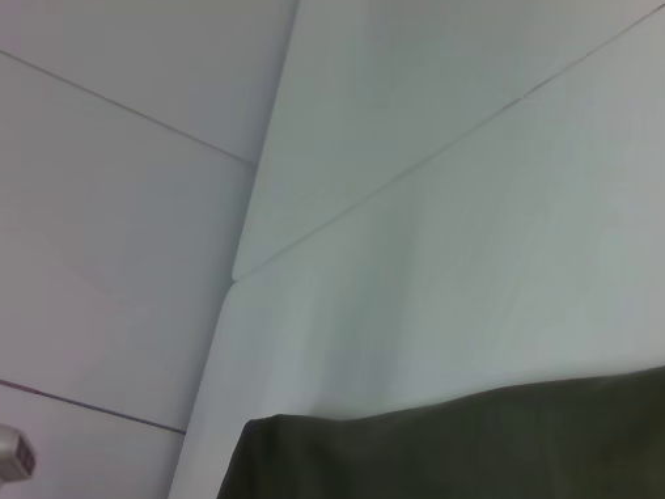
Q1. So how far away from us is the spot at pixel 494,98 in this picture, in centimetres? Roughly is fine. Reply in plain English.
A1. The camera sees the spot at pixel 494,98 at a depth of 64 cm.

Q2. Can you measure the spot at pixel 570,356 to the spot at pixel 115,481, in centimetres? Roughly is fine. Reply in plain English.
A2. In the real scene, the spot at pixel 570,356 and the spot at pixel 115,481 are separated by 72 cm, point to point.

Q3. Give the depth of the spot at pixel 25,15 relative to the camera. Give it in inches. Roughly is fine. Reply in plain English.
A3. The spot at pixel 25,15 is at a depth of 43 in.

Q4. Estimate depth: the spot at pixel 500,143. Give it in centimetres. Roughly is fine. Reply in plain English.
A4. The depth of the spot at pixel 500,143 is 60 cm.

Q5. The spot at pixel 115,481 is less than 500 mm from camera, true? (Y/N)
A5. N

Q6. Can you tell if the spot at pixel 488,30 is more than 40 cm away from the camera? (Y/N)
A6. Y

